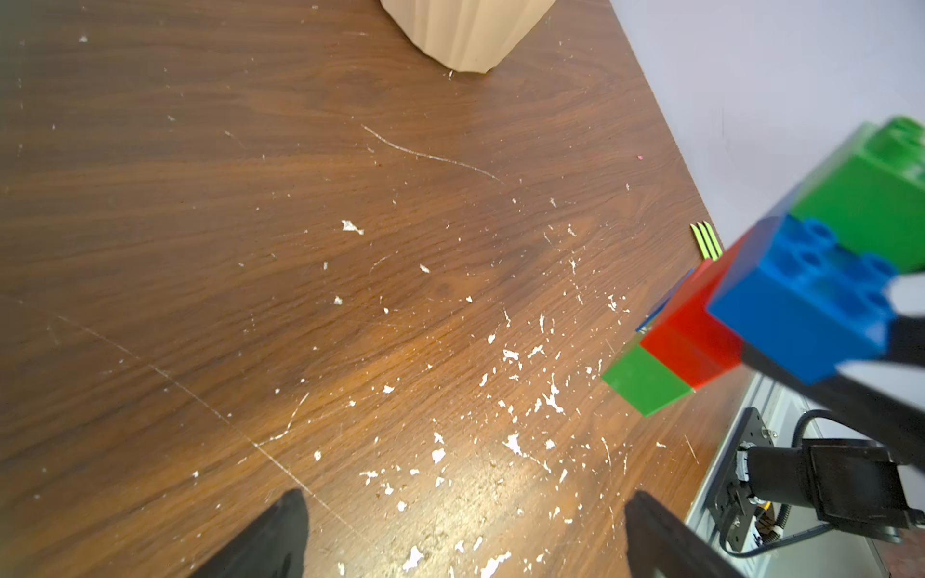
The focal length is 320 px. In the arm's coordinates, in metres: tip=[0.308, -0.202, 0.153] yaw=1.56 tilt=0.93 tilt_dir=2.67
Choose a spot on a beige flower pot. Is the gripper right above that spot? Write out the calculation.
Beige flower pot: at (465, 29)
Where the gripper would land: (356, 459)
Gap right in the picture ≈ 0.046 m
Gap up in the picture ≈ 0.322 m
Picture right, in the arm's axes = (cos(yaw), sin(yaw)) = (cos(1.56), sin(1.56)) = (0.011, 1.000)
Picture up, in the arm's axes = (-sin(yaw), cos(yaw)) = (-1.000, 0.011)
Move = gap right * picture right + gap up * picture up = 0.046 * (0.011, 1.000) + 0.322 * (-1.000, 0.011) = (-0.321, 0.050) m
New position = tip + move = (0.308, -0.202) + (-0.321, 0.050) = (-0.013, -0.152) m
Length of the move = sqrt((-0.321)^2 + 0.050^2) = 0.325 m
Lined up (within 0.02 m)? 0.325 >= 0.02, so no
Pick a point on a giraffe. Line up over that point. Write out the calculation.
Giraffe: at (781, 310)
Where the gripper would land: (356, 459)
Gap right in the picture ≈ 0.060 m
Gap up in the picture ≈ 0.044 m
Picture right, in the arm's axes = (cos(yaw), sin(yaw)) = (cos(1.56), sin(1.56)) = (0.011, 1.000)
Picture up, in the arm's axes = (-sin(yaw), cos(yaw)) = (-1.000, 0.011)
Move = gap right * picture right + gap up * picture up = 0.060 * (0.011, 1.000) + 0.044 * (-1.000, 0.011) = (-0.043, 0.060) m
New position = tip + move = (0.308, -0.202) + (-0.043, 0.060) = (0.265, -0.142) m
Length of the move = sqrt((-0.043)^2 + 0.060^2) = 0.074 m
Lined up to begin with (within 0.02 m)? 0.074 >= 0.02, so no
